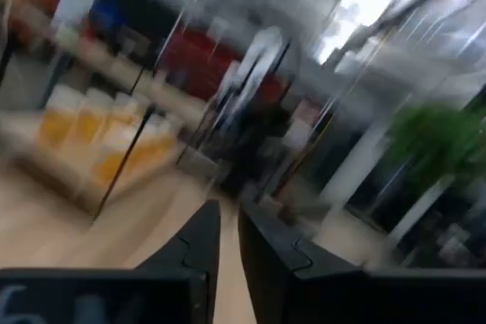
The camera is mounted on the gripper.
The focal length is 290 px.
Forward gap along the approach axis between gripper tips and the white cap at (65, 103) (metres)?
0.329 m along the approach axis.
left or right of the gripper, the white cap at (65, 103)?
Left, no doubt.
